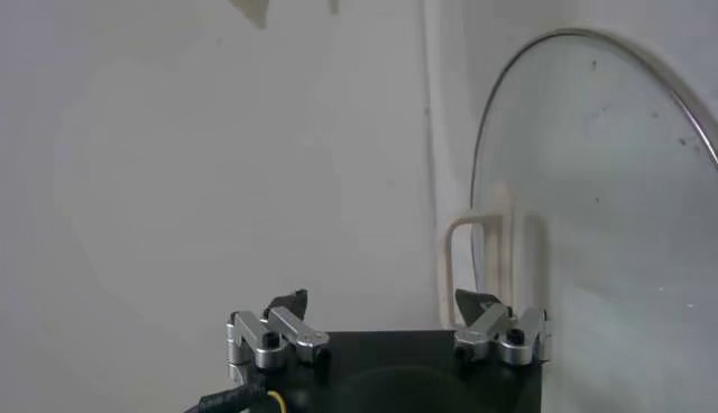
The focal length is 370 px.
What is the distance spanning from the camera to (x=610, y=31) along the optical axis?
17.0 cm

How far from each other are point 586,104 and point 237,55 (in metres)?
0.529

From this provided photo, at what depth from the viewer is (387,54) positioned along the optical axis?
57.1 centimetres

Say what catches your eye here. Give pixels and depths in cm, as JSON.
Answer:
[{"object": "cover", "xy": [606, 201], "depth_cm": 18.2}]

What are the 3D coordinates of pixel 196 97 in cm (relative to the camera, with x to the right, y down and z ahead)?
(-26.4, -18.0, 58.4)

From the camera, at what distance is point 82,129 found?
58.8 centimetres

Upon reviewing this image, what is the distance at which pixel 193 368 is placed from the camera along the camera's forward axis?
663 millimetres

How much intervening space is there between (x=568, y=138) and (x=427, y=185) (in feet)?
1.290

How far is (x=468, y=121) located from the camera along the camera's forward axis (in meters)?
0.390

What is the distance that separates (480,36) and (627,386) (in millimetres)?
287

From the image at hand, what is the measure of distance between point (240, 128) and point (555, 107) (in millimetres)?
492

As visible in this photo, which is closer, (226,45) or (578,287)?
(578,287)

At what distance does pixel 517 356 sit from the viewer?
0.150m

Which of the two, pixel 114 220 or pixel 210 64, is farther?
pixel 114 220

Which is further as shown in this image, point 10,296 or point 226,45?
point 10,296

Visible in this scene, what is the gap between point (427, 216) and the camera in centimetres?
61.0

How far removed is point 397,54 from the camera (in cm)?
57.1

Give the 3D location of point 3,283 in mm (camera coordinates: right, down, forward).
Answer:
(-618, 126, 630)
